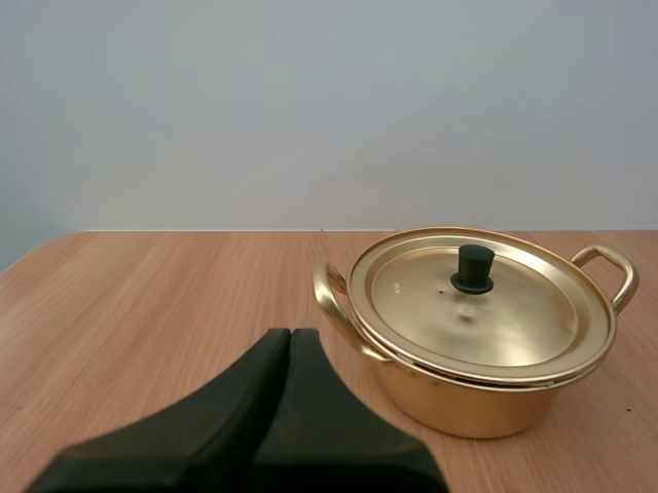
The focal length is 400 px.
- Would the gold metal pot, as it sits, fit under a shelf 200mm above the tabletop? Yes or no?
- yes
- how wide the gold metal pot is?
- approx. 156mm
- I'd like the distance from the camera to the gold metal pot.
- approx. 233mm
